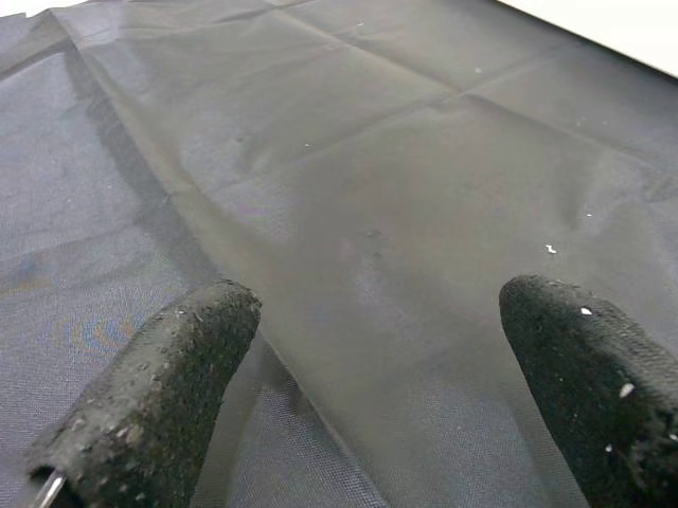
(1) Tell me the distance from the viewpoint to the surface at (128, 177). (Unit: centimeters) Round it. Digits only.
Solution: 21
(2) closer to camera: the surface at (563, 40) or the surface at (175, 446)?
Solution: surface at (175, 446)
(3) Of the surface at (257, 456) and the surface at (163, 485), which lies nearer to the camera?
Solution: surface at (163, 485)
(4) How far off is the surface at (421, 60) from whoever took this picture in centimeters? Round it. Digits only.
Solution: 29
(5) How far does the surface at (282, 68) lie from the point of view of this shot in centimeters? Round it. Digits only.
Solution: 29
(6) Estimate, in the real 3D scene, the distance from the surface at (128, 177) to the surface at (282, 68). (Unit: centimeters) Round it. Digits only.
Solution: 13
